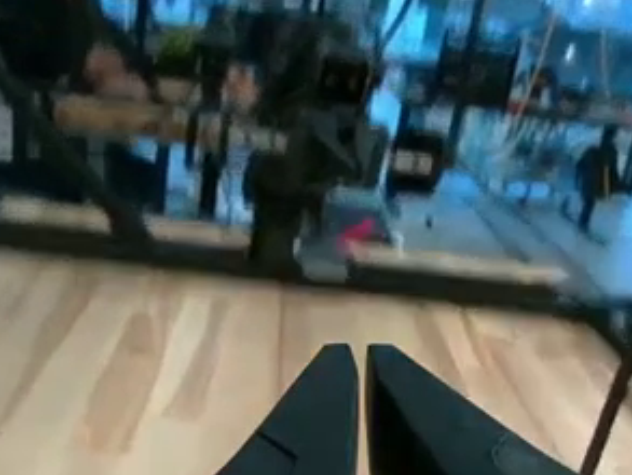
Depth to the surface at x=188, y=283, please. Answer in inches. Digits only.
30.0
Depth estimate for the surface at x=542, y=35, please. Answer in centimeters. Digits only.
355.6
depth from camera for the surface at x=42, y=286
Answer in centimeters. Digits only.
69.9
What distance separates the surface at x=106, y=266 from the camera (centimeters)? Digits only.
77.2
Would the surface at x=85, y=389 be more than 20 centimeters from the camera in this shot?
yes
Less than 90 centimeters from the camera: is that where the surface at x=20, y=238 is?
yes
